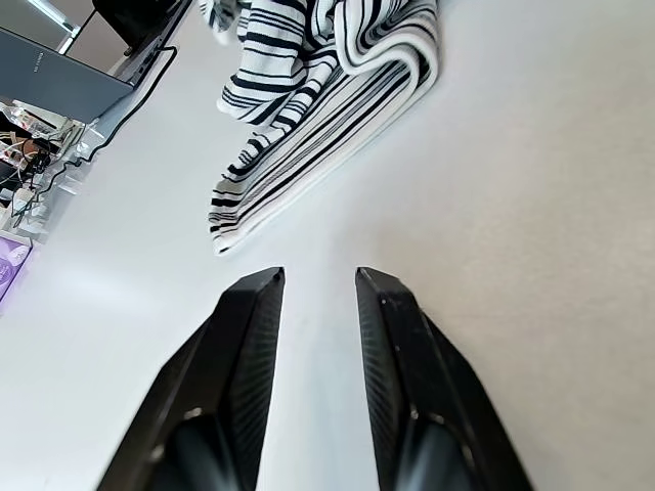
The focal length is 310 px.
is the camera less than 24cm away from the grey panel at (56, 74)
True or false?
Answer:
False
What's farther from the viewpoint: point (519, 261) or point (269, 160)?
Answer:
Point (269, 160)
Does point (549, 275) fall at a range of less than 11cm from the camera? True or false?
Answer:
True
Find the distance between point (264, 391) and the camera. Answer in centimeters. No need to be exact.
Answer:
About 7cm
